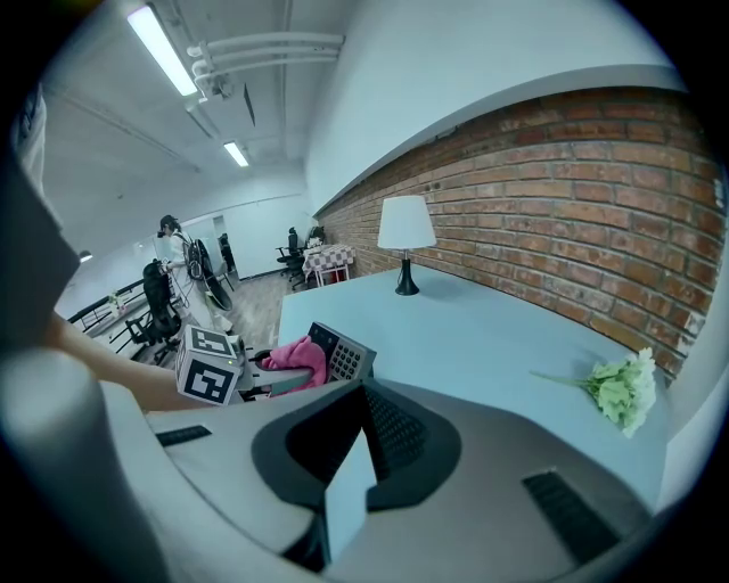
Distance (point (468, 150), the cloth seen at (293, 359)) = 89.8cm
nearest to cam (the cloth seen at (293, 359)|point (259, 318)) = The cloth seen at (293, 359)
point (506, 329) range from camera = 38.3cm
